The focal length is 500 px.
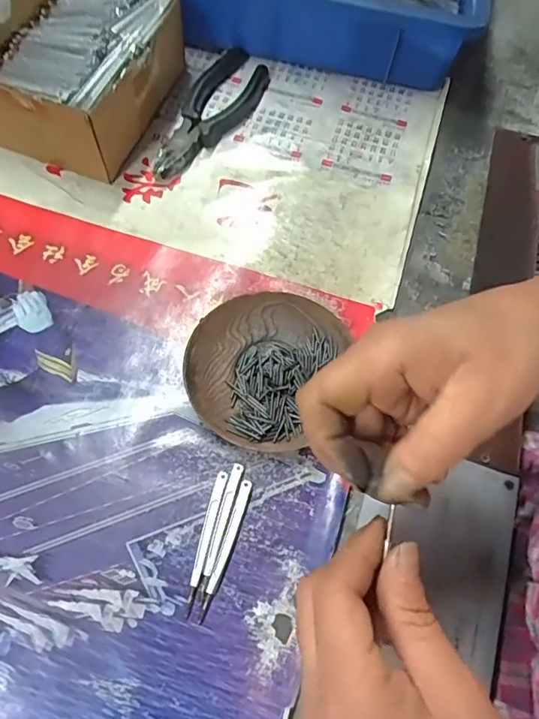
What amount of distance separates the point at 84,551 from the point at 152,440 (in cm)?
7.8

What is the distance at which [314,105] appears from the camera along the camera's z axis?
46.5 centimetres

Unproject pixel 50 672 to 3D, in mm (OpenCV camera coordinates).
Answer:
(-123, 176, 281)

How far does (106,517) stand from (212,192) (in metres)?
0.269

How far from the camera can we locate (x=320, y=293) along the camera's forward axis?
38.6 cm

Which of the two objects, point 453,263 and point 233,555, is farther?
point 453,263

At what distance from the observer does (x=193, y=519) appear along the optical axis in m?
0.318

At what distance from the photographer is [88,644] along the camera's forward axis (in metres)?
0.287

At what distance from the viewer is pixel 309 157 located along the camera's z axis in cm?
44.3

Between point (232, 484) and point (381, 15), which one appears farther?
point (381, 15)

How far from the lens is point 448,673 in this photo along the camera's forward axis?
188mm

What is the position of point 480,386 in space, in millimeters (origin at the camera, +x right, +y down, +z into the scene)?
(84, 11, 200)

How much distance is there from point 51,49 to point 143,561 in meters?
0.392

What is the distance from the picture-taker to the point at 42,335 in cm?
36.2

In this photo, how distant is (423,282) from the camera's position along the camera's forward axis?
39.7 centimetres

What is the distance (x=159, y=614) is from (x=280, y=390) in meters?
0.155

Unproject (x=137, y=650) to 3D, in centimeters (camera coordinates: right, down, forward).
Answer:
(-7.6, 16.7, 28.7)

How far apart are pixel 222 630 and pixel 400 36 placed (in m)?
0.469

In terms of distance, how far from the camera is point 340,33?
44.3 cm

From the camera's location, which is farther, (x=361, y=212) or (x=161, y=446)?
(x=361, y=212)

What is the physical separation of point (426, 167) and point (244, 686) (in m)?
0.411
